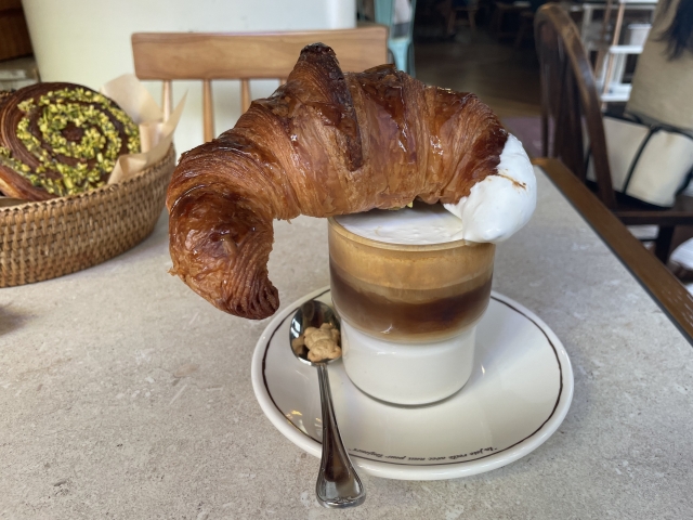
pixel 235,402/the croissant seen at 319,170 closer to camera - The croissant seen at 319,170.
proximity winner the white saucer seen at 437,429 vs pixel 637,341 - The white saucer seen at 437,429.
pixel 166,325/the glass cup seen at 408,313 closer to camera - The glass cup seen at 408,313.
